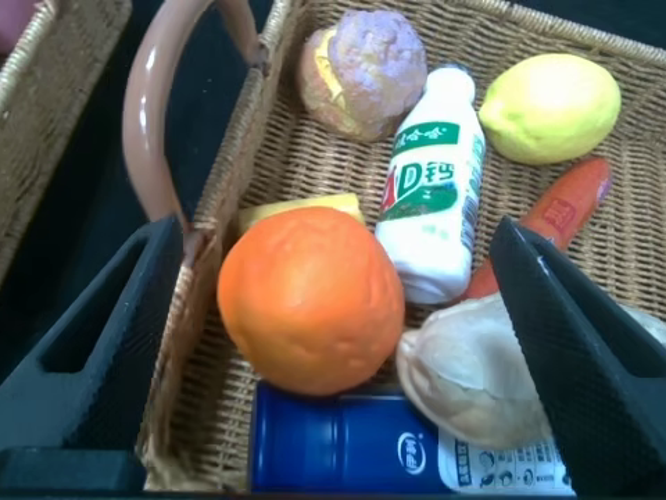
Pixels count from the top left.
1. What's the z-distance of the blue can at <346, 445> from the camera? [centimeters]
Approx. 17.2 centimetres.
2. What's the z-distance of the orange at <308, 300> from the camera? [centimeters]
Approx. 15.6 centimetres.
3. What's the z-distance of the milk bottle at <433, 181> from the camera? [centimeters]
Approx. 23.5 centimetres.
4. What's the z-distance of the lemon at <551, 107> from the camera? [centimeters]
Approx. 26.6 centimetres.
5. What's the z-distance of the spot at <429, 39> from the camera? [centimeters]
Approx. 30.1 centimetres.
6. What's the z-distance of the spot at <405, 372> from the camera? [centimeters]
Approx. 17.6 centimetres.
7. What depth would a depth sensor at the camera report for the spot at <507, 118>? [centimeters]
Approx. 27.7 centimetres.
